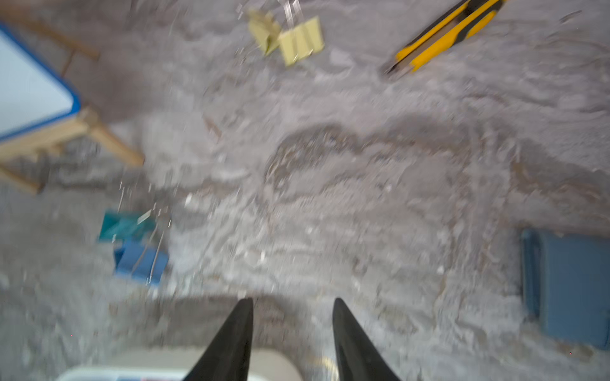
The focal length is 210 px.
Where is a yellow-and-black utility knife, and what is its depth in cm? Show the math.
Location: (469, 16)
Edge pixels: (432, 23), (450, 46)
Span in pixels = sqrt((450 - 432)^2 + (46 - 23)^2) = 29 px
True span: about 3.1 cm
Distance = focal length * true span / span in pixels = 210 * 3.1 / 29 = 22.4 cm
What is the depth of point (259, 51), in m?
0.30
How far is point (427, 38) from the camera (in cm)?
23.5
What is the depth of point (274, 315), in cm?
22.7
